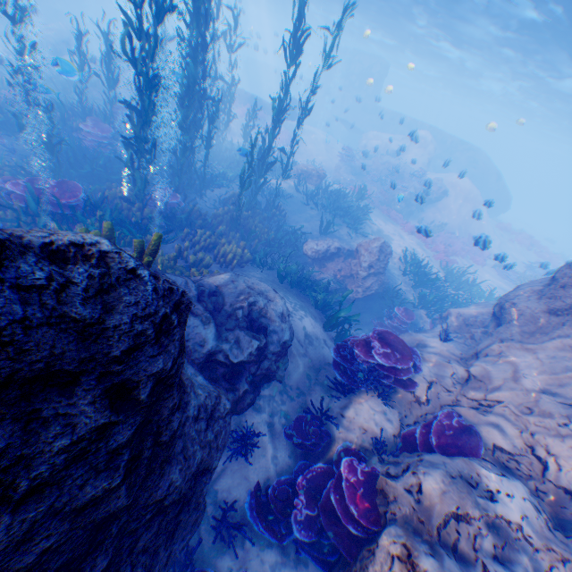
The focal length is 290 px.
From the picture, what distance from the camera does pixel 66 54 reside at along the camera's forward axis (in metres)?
23.7

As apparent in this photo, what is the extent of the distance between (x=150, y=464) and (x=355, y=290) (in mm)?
10283

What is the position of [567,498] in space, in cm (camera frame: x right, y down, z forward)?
(424, 320, 432)

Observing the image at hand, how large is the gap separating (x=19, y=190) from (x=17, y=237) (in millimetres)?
8275

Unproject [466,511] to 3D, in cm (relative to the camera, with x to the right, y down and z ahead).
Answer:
(240, 300, 380)

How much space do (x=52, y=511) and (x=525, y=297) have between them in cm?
992

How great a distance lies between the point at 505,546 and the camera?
3.62m

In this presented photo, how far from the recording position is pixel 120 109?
13281mm

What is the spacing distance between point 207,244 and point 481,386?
27.5ft

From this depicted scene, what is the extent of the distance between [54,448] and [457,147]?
1603 inches

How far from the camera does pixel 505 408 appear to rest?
5.31m

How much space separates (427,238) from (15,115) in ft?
65.5

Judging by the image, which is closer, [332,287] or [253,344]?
[253,344]

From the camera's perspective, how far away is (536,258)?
26.1m

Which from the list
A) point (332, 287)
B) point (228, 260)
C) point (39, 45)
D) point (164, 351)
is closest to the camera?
point (164, 351)

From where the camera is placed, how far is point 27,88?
8.25 meters

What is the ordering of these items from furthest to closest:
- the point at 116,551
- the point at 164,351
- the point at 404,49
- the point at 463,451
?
the point at 404,49, the point at 463,451, the point at 116,551, the point at 164,351

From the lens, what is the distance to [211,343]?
201 inches

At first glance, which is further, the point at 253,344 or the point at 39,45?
the point at 39,45

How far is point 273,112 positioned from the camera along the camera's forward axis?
1020cm

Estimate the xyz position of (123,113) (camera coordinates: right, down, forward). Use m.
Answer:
(-7.52, -7.97, 13.25)

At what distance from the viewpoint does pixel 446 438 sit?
15.7 feet

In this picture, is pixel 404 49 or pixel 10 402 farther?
pixel 404 49
